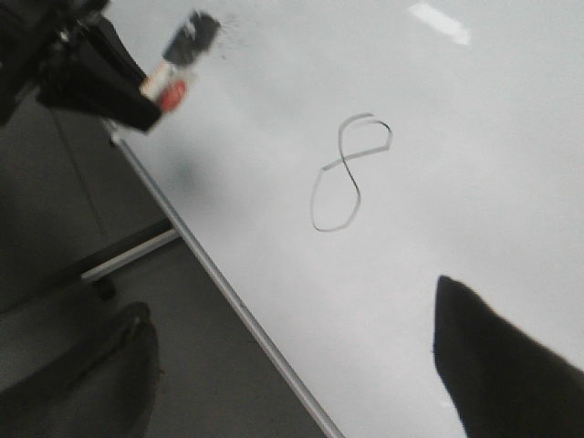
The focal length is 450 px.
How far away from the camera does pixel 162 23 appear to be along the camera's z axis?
65.0cm

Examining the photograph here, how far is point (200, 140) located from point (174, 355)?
0.804m

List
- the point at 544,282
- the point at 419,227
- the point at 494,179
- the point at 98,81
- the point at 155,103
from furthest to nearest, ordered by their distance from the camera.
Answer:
the point at 419,227, the point at 494,179, the point at 544,282, the point at 155,103, the point at 98,81

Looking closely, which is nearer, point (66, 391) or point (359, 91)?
point (66, 391)

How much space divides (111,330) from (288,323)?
42.8cm

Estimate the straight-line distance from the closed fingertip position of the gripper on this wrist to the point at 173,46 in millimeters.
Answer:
234

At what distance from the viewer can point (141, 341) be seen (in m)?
0.103

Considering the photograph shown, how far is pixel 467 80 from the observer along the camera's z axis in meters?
0.367

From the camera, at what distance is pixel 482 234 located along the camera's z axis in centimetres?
36.1

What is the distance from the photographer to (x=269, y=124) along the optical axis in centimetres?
51.5

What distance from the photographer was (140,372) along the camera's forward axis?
10.3cm

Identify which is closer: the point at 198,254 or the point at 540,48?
the point at 540,48

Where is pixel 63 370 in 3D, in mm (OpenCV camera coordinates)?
(-40, 29, 81)

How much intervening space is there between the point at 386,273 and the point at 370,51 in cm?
20.9

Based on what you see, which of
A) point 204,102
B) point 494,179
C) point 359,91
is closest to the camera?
point 494,179

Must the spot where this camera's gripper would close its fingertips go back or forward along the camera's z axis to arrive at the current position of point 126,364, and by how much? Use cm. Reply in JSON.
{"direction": "back", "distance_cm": 2.1}

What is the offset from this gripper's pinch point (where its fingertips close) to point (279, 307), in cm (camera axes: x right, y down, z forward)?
(-1.4, 8.2, 40.0)

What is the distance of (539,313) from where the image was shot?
334 mm

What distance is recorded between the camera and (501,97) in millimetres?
350

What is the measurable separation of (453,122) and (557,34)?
0.303ft

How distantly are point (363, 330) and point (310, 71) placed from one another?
270mm

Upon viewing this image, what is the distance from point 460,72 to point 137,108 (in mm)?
255

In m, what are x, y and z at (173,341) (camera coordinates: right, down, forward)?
(-0.316, 0.365, 1.238)

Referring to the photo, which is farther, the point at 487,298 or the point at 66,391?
the point at 487,298

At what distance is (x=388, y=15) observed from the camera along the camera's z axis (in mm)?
412

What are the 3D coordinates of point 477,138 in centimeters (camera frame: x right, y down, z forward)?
(15.1, -5.6, 36.2)

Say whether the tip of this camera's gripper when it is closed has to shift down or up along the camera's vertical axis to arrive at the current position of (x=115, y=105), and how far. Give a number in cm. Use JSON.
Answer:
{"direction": "up", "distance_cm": 10.0}
